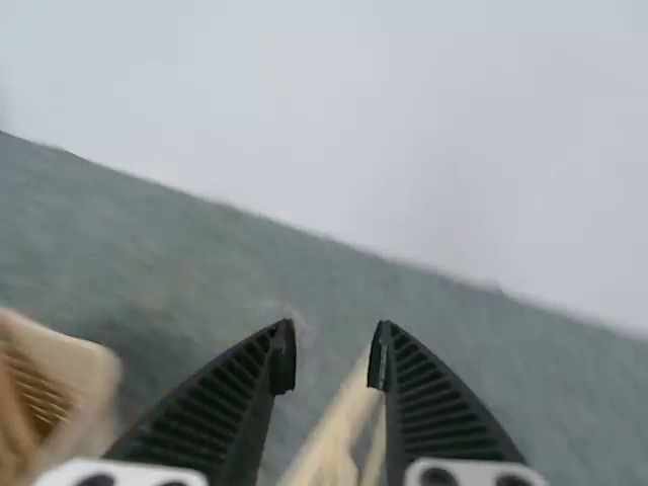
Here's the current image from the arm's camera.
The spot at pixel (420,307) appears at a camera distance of 45.0 centimetres.
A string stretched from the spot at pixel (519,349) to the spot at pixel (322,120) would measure 28.4 centimetres.
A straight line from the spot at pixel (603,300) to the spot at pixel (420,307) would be 19.2 centimetres long.
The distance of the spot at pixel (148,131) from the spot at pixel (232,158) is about 8.5 centimetres.
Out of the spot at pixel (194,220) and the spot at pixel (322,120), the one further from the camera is the spot at pixel (194,220).
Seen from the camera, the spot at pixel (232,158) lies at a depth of 45.1 centimetres.
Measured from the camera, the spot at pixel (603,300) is 47.0 centimetres away.
